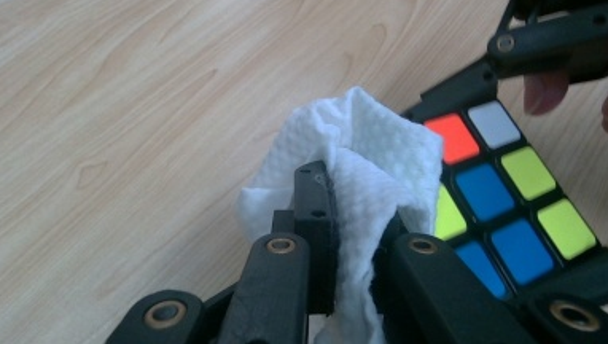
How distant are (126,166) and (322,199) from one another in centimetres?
15.9

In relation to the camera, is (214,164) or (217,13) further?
(217,13)

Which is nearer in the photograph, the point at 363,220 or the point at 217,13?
the point at 363,220

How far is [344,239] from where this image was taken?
80mm

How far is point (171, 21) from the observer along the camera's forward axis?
0.252m

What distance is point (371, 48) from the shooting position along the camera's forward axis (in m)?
0.255

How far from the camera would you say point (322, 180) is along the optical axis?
0.090m

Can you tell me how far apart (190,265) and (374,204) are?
0.131 metres

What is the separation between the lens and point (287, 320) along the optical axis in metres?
0.052

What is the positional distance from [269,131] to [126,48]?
12.0 cm

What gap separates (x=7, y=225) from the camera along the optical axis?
0.589ft

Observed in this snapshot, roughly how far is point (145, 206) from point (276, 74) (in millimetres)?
120

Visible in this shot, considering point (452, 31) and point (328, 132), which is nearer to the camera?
point (328, 132)

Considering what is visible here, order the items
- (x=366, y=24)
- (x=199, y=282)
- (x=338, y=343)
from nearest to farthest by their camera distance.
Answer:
(x=338, y=343), (x=199, y=282), (x=366, y=24)

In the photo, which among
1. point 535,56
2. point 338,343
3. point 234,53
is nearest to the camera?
point 338,343

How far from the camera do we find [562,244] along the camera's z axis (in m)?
0.097

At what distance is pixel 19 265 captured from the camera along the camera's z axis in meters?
0.171

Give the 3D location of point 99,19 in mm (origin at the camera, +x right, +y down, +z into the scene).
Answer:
(-148, -110, 249)

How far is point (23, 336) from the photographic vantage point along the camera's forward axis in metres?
0.158

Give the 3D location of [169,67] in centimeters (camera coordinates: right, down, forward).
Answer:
(-9.1, -7.1, 23.4)

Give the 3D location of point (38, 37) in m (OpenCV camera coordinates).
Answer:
(-0.184, -0.093, 0.238)

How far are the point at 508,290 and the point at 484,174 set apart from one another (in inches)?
1.32

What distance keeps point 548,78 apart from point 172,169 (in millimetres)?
182
